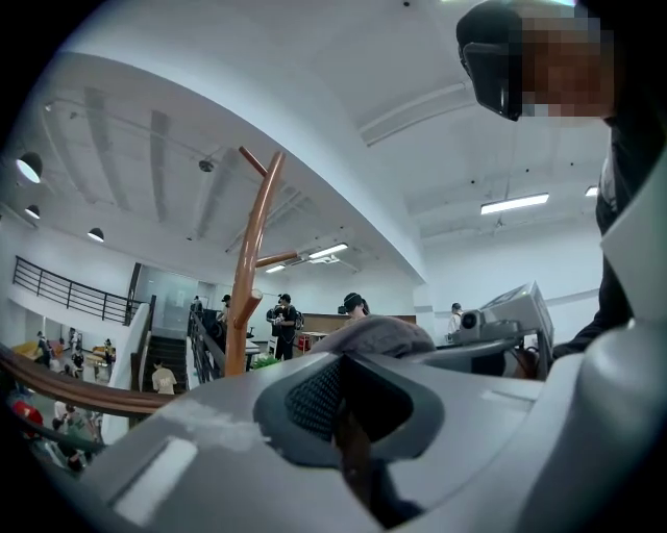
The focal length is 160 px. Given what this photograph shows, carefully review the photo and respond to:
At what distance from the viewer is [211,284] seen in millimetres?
4295

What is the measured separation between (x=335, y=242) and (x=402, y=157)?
2.351m

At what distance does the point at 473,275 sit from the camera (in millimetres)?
2759

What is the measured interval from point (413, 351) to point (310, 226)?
3616 millimetres

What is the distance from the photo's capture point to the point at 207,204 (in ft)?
9.077

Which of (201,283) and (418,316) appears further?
(201,283)

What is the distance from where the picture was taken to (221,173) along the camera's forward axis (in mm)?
2111

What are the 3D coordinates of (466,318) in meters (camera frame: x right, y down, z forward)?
(0.131, 0.050, 0.128)

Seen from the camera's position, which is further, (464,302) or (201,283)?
(201,283)

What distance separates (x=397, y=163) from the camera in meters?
1.993

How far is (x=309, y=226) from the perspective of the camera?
3499 millimetres

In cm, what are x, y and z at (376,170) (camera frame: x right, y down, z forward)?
(51.8, -126.6, 179.5)

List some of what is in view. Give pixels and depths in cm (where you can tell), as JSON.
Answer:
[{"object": "wooden coat rack", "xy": [248, 279], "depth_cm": 23.7}, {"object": "grey crown", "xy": [380, 333]}]

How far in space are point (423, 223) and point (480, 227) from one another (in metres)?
1.316

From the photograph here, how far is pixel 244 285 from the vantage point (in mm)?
230

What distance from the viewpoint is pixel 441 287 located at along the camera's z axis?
122.89 inches

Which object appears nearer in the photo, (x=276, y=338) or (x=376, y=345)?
(x=376, y=345)

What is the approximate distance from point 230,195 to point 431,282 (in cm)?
468.7
